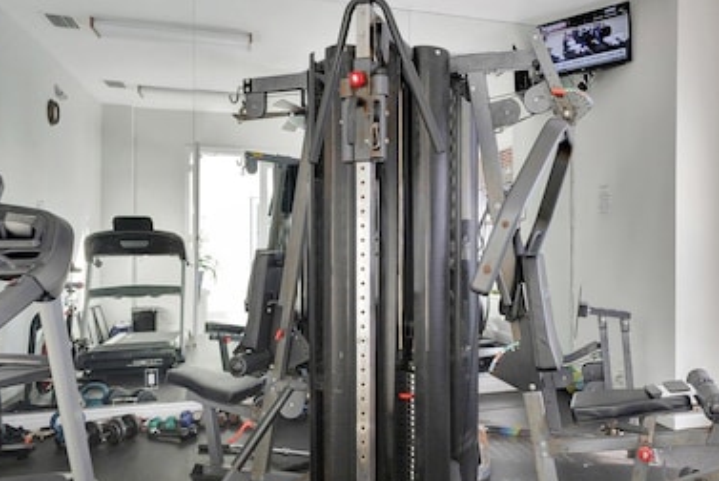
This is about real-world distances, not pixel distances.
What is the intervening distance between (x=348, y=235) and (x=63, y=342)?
3.88 feet

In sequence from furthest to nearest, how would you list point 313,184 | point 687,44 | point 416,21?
point 416,21 → point 687,44 → point 313,184

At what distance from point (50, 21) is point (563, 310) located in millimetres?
4855

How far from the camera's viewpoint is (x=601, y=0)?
3.75 metres

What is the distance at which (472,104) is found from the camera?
2243 millimetres

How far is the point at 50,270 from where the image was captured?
79.0 inches

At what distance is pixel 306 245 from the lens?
7.91ft

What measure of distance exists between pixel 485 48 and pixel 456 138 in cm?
253

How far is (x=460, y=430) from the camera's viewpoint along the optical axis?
2.23 metres

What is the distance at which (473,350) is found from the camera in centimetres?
233

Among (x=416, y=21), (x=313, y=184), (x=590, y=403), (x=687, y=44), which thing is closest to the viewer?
(x=590, y=403)

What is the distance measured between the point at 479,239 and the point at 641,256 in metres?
1.70

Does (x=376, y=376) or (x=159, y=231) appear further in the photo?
(x=159, y=231)

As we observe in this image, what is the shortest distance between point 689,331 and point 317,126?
9.39 feet

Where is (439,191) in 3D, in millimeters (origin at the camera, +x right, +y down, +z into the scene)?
(341, -201, 2119)

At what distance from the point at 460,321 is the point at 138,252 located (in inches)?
118

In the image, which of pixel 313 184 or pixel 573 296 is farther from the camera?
pixel 573 296

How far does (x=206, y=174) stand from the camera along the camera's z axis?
5395mm

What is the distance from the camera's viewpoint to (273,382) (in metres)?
2.34

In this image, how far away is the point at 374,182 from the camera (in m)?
1.87

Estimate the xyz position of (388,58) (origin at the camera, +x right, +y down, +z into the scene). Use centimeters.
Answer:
(12, -71, 203)

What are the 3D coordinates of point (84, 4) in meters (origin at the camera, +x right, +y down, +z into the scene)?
(-2.03, -1.78, 4.25)

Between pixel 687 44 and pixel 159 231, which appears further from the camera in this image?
pixel 159 231
